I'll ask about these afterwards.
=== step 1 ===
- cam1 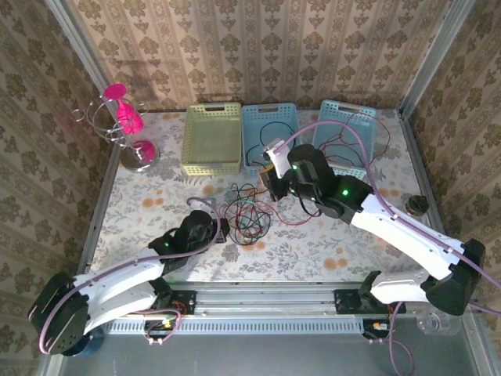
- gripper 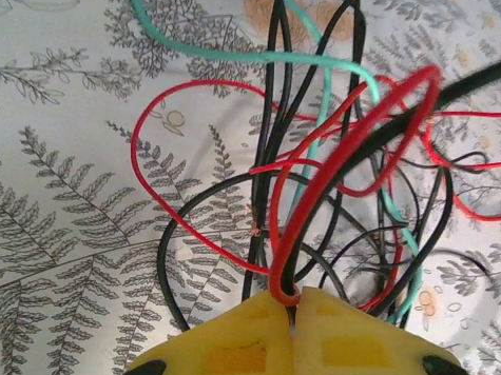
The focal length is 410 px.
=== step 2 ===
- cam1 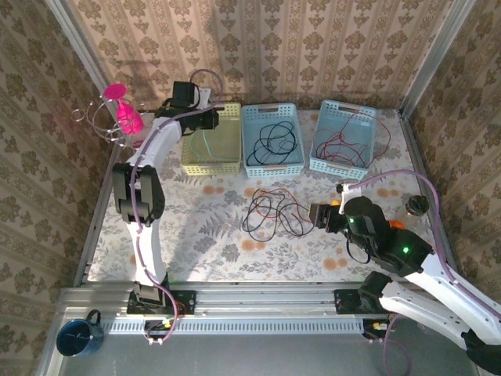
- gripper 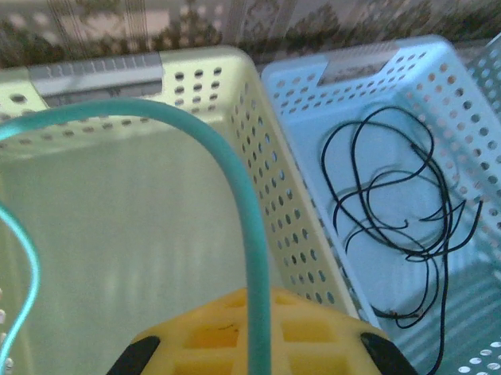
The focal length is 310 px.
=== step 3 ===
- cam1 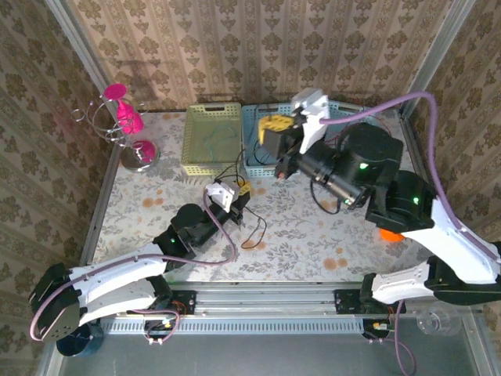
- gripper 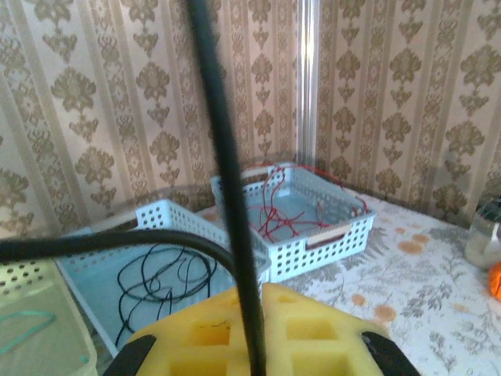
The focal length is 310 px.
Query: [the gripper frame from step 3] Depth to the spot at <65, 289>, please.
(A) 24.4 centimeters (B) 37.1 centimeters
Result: B
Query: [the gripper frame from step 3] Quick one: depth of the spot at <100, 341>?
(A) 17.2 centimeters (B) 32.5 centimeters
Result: B
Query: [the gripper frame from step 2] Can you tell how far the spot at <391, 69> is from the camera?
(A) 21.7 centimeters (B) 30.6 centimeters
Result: B
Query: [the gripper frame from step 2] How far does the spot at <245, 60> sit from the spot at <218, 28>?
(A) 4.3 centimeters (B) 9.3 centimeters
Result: B
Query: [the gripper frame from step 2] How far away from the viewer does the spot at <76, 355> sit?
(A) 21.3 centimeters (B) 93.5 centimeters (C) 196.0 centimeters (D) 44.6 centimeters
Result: A
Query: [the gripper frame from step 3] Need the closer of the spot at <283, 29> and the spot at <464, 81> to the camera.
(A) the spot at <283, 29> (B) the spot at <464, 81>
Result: B
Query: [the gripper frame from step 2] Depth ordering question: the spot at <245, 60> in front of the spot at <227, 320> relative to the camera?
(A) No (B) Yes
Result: A
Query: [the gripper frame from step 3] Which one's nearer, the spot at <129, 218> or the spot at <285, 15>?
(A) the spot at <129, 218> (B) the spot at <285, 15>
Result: A
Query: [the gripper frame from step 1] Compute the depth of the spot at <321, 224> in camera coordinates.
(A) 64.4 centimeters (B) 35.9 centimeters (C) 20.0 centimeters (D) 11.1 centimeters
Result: C
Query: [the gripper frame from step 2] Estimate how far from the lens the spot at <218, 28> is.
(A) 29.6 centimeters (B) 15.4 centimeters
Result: A
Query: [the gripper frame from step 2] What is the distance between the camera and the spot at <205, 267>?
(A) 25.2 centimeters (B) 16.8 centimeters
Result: A
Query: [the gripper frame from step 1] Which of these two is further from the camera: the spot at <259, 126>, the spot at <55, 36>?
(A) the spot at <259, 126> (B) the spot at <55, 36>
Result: A
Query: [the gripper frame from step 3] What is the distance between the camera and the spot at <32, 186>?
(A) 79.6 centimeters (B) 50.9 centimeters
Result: B
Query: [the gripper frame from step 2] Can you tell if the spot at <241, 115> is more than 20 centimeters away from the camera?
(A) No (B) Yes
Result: B
